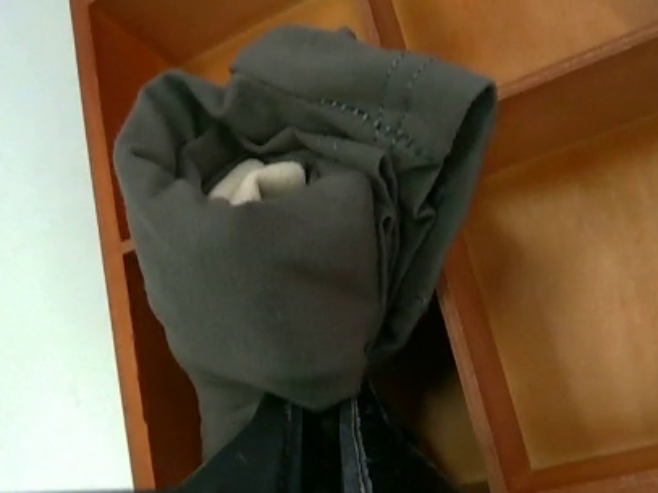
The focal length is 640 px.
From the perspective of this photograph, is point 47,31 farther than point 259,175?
Yes

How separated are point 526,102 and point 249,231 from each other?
75mm

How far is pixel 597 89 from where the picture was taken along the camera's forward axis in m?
0.150

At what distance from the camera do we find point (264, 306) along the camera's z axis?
11.5cm

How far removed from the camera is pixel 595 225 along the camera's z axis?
0.172 metres

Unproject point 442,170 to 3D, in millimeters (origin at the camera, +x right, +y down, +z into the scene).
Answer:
(23, -16, 132)

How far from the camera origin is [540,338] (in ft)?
0.564

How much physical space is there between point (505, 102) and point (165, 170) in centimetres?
7.7

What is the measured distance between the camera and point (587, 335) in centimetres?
16.8

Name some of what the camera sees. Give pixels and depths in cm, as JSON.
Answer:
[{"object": "orange divided tray", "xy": [607, 60], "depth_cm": 13.9}, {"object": "underwear", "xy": [285, 244], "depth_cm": 11.5}]

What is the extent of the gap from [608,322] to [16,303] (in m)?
0.213

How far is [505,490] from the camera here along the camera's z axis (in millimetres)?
132

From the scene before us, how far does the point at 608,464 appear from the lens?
144 mm

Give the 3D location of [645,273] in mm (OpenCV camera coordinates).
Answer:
(83, 7, 165)

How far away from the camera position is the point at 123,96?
198 millimetres

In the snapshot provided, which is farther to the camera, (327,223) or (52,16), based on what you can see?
(52,16)

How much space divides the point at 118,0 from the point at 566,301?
161 millimetres

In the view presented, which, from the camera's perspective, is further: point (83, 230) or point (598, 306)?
point (83, 230)
